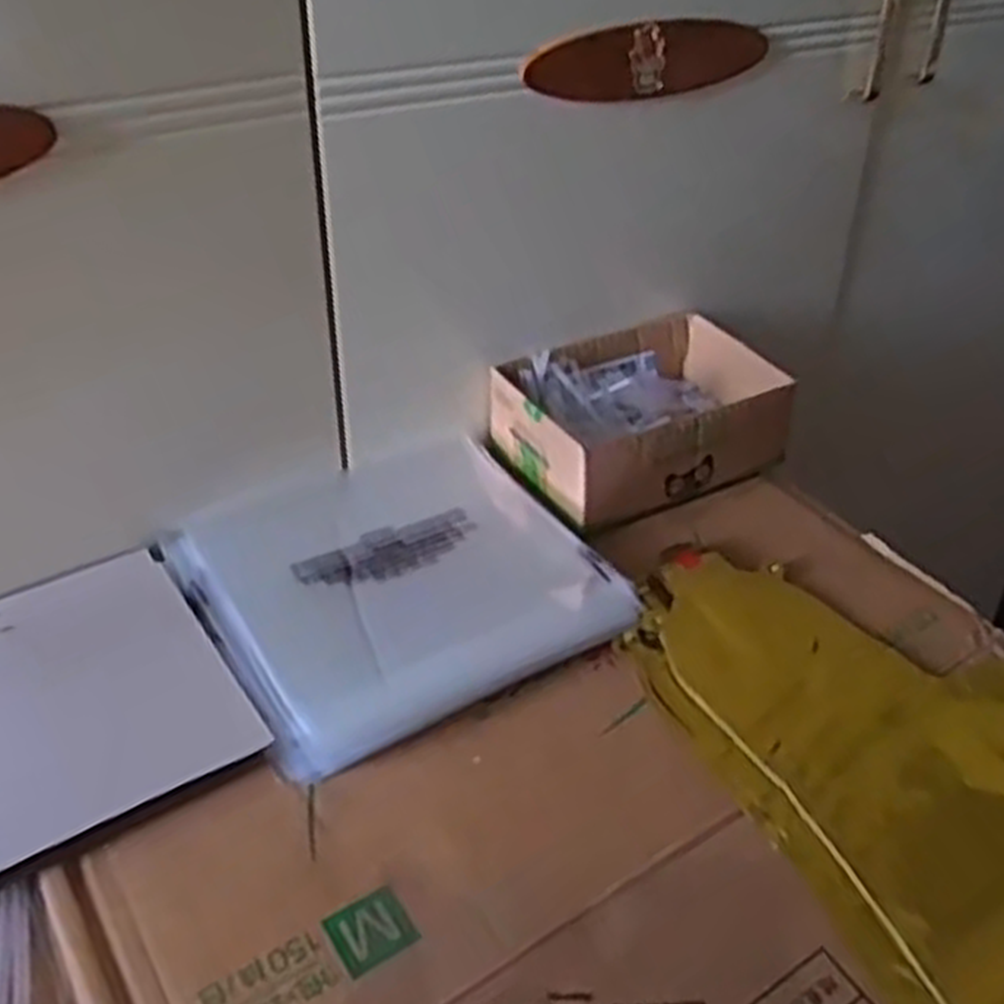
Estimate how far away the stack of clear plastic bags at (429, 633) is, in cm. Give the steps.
Opposite edges: (275, 753), (629, 580)
Physical size ≈ 24.0 cm
Size in pixels = √((629 − 275)² + (753 − 580)²) = 394 px
Focal length ≈ 1090 px
Distance from the camera = focal length × physical size ÷ size in pixels = 1090 × 24.0 ÷ 394 = 66.4 cm
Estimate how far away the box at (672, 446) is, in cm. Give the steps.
Opposite edges: (503, 462), (790, 375)
Physical size ≈ 21.8 cm
Size in pixels = √((790 − 503)² + (462 − 375)²) = 300 px
Distance from the camera = focal length × physical size ÷ size in pixels = 1090 × 21.8 ÷ 300 = 79.2 cm
